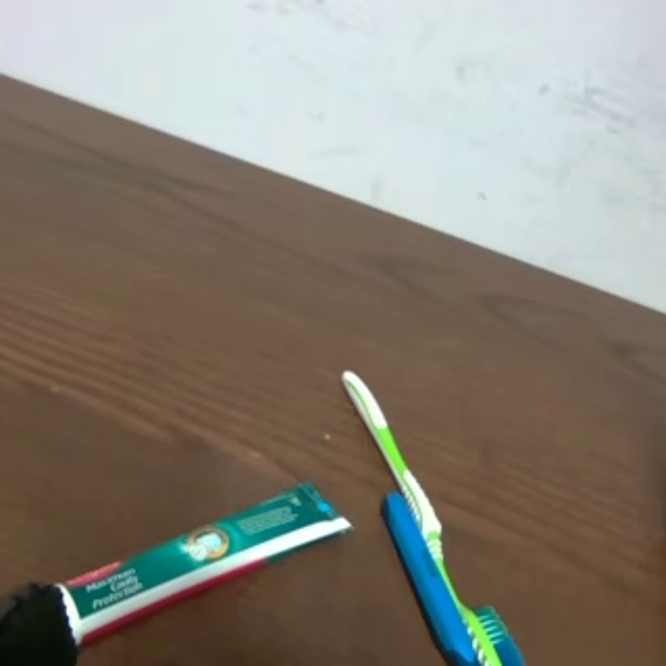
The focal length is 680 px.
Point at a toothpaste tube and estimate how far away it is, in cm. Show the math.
Location: (136, 585)
Endpoints: (191, 533), (213, 584)
Apparent span = sqrt((213 - 191)^2 + (584 - 533)^2) = 56 px
True span ≈ 2.1 cm
Distance = focal length * true span / apparent span = 680 * 2.1 / 56 = 25.5 cm
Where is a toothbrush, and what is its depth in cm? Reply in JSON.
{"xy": [492, 644], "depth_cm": 27.2}
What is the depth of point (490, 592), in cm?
30.7
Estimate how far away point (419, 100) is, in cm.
54.7
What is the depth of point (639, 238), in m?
0.582
